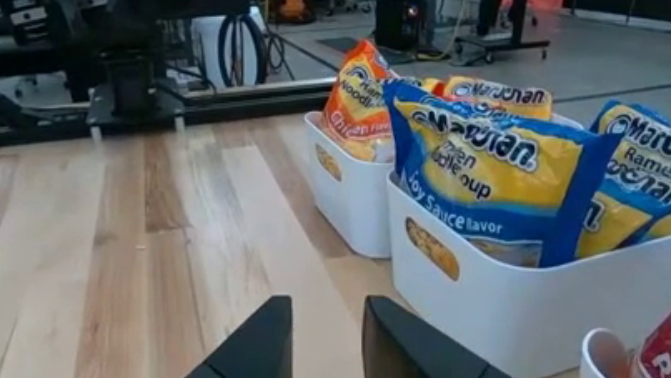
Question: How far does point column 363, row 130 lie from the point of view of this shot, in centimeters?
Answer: about 42.7cm

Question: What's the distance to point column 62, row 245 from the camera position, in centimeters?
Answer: about 42.0cm

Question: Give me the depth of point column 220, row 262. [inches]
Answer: about 15.9in

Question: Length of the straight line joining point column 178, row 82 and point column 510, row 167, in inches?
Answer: about 23.7in

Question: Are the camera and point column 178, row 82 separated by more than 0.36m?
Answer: yes

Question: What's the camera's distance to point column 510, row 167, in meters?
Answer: about 0.269m

